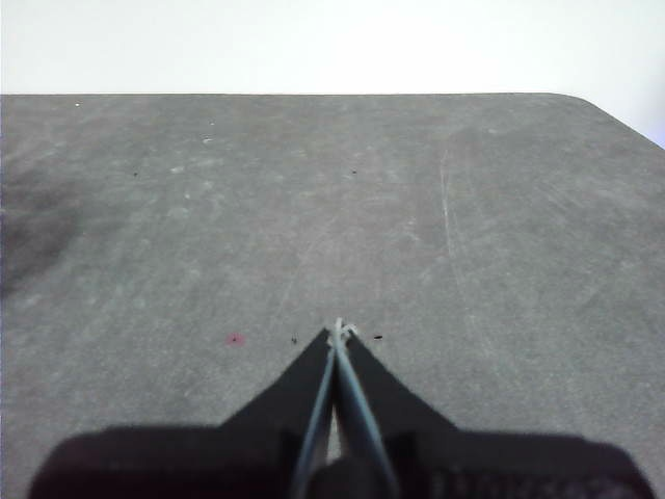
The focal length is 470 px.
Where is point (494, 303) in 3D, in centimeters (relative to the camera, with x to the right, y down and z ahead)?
(10.8, 3.9, 33.0)

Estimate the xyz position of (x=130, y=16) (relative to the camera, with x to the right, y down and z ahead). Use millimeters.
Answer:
(-294, -324, 657)

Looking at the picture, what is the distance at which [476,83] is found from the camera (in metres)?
0.737

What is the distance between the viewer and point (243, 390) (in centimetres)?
26.4

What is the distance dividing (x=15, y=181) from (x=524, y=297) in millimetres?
486

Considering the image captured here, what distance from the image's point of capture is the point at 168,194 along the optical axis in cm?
45.3

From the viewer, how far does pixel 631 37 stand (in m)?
0.703

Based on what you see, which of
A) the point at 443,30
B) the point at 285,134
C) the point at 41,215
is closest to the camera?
the point at 41,215

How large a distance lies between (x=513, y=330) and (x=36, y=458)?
0.910ft

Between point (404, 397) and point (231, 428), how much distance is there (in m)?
0.042

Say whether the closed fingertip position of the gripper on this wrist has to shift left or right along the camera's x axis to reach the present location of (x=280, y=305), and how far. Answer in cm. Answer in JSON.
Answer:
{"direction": "left", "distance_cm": 4.2}

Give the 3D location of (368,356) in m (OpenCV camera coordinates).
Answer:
(0.006, 0.025, 0.107)

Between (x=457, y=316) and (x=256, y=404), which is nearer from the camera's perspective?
(x=256, y=404)

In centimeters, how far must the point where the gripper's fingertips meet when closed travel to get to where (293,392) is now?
4.4

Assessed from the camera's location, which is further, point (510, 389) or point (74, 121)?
point (74, 121)

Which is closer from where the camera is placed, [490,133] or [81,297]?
[81,297]

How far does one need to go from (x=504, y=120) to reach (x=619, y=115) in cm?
26.5

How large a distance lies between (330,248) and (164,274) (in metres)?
0.129

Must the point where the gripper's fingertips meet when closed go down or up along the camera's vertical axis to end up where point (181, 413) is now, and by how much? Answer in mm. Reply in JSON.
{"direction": "down", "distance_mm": 62}

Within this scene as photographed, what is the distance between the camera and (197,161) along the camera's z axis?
0.520 m

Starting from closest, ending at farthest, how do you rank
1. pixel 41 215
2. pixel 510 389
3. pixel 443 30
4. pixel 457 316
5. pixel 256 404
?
pixel 256 404, pixel 510 389, pixel 457 316, pixel 41 215, pixel 443 30

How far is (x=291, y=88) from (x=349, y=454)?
0.693 m

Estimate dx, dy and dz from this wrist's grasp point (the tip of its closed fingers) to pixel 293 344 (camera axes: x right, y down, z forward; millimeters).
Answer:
(-30, 35, 160)

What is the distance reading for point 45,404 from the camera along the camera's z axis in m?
0.252

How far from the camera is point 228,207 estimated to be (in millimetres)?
436

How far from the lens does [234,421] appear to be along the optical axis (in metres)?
0.082

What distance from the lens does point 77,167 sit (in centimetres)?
49.8
